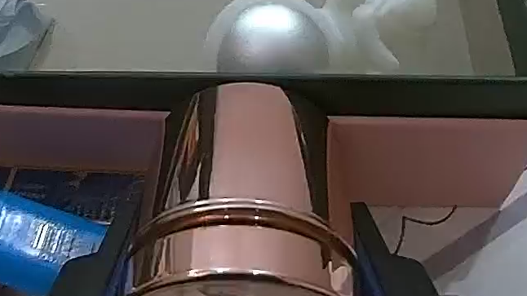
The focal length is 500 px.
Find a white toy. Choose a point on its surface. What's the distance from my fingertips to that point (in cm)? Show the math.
Where the fingertips would meet: pixel (243, 229), depth ≈ 12.9 cm
White toy: pixel (373, 19), depth ≈ 12.9 cm
Forward = object depth − fingertip depth = 12.9 − 12.9 = 0.0 cm
Right of the fingertips ≈ 3.4 cm
Down from the fingertips ≈ -5.5 cm
Total distance = √(forward² + right² + down²) = √(0.0² + 3.4² + (-5.5)²) = 6.5 cm
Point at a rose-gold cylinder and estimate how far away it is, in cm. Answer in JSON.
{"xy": [241, 273], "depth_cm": 7.6}
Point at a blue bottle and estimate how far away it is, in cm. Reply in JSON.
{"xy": [11, 240], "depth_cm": 11.9}
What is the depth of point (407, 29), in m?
0.128
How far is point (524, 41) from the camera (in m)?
0.115
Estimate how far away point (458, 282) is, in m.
0.129
